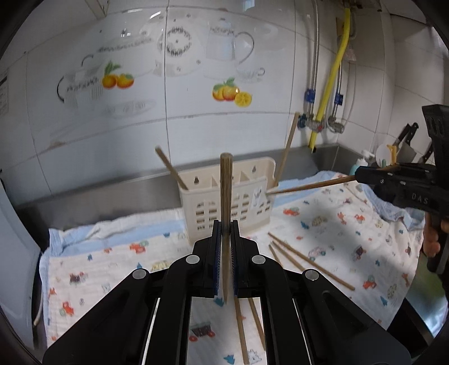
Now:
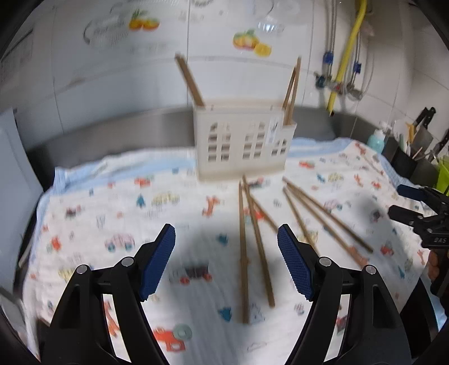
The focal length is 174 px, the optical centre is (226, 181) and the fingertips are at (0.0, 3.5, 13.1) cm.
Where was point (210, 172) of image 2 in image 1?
[200, 237]
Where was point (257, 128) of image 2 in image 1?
[242, 199]
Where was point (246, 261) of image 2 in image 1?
[241, 318]
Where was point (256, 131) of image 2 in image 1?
[241, 201]
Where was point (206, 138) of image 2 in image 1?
[194, 214]
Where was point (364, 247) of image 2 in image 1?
[346, 287]
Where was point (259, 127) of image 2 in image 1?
[243, 197]
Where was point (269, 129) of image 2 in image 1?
[253, 197]
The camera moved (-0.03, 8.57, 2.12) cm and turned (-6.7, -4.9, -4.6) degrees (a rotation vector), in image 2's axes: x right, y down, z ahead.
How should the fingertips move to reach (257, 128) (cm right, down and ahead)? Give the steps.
Match in image 1: (242, 199)
Lens distortion: small
With the camera's turn undone = (242, 199) rotated by (6.7, 4.9, 4.6) degrees = (256, 181)
Disparity in y = 181 - 128 = 53 px
Pixels from centre = 181 - 181 = 0 px
Depth = (focal length × move down - pixels from centre × move ahead) / disparity = (174 × 8.57 - 0 × 2.12) / 53 = (1491.18 - 0) / 53 = 1491.18 / 53 = 28.1 cm
Right of the camera ≈ 5.3 cm
Down from the camera ≈ -9.0 cm
From the fingertips = (right, down, depth) - fingertips = (5.3, -9.0, 28.1) - (0.0, 3.5, 13.1) = (5.3, -12.5, 15.0) cm
Is that point where the fingertips would close? no
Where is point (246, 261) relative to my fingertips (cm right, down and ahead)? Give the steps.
Match in image 1: (241, 318)
Lens distortion: too large to triangulate
Depth ≈ 20.9 cm
Right of the camera ≈ 2.7 cm
Down from the camera ≈ 10.5 cm
From the fingertips = (right, down, depth) - fingertips = (2.7, 10.5, 20.9) - (0.0, 3.5, 13.1) = (2.7, 7.0, 7.8) cm
Is that point where the fingertips would close? no
